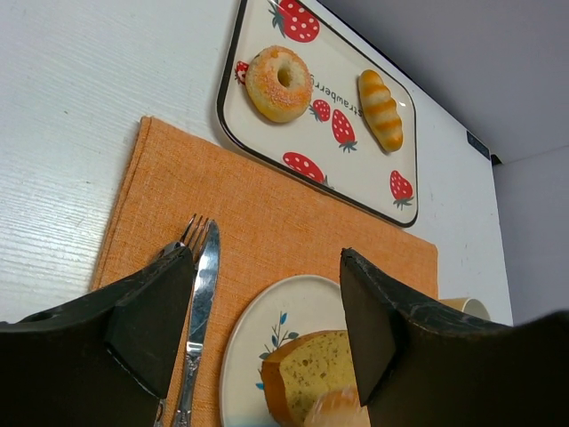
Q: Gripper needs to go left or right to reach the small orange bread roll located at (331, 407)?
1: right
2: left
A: 1
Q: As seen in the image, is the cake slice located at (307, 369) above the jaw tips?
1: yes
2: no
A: 2
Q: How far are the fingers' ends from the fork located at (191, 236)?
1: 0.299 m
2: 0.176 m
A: 2
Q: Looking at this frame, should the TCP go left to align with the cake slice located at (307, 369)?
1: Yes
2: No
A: 2
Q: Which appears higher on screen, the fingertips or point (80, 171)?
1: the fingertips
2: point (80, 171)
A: 2
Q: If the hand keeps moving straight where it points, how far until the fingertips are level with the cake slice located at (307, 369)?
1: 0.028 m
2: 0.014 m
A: 2
